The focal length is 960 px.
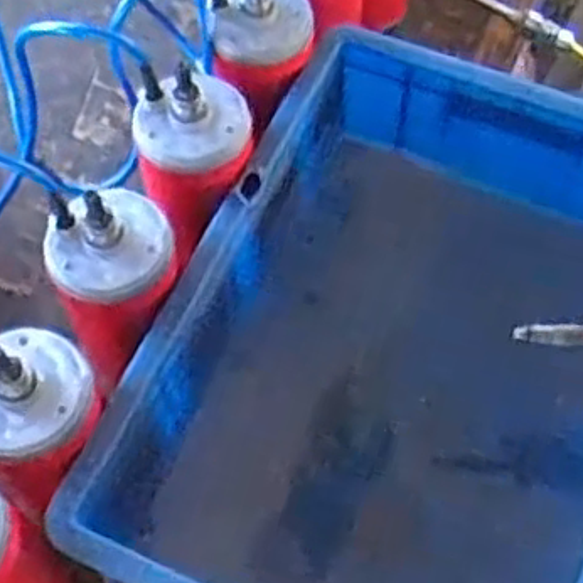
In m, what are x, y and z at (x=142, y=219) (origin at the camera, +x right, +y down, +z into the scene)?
(-0.089, -0.043, 0.577)

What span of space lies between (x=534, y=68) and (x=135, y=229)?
1.483 ft

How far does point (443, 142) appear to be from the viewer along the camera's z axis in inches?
28.29

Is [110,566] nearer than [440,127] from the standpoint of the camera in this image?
Yes

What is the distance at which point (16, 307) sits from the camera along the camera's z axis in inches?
29.55

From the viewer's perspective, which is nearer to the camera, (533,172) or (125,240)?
(125,240)

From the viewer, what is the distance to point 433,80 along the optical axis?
66.8 cm

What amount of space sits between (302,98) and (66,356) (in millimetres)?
250

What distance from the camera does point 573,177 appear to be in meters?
0.690

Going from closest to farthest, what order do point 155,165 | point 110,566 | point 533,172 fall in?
point 110,566
point 155,165
point 533,172

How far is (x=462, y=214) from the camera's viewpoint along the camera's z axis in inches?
29.42

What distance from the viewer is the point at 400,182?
739 millimetres

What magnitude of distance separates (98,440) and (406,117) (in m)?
0.333

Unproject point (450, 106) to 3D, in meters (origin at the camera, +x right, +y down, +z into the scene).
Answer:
(0.114, -0.132, 0.683)

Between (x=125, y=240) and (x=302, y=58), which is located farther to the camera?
(x=302, y=58)

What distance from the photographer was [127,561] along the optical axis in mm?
516

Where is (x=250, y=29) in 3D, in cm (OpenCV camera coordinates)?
(-2.8, -17.8, 64.5)

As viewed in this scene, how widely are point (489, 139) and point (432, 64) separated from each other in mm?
73

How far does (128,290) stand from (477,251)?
12.30 inches

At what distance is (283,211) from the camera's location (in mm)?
750

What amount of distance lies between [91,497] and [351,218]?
317mm

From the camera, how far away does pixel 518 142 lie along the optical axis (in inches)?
27.07

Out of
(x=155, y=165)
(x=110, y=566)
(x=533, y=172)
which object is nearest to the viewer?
(x=110, y=566)
